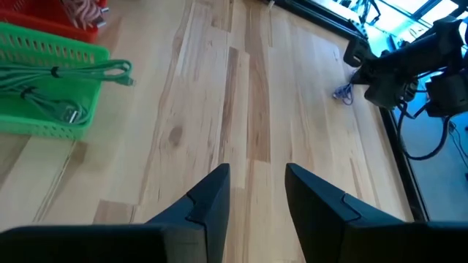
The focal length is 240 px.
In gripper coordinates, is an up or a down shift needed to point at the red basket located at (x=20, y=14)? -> up
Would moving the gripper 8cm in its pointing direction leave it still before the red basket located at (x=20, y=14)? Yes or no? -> yes
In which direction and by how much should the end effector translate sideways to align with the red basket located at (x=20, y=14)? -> left by 25.0cm
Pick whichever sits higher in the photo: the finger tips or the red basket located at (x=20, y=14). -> the red basket located at (x=20, y=14)
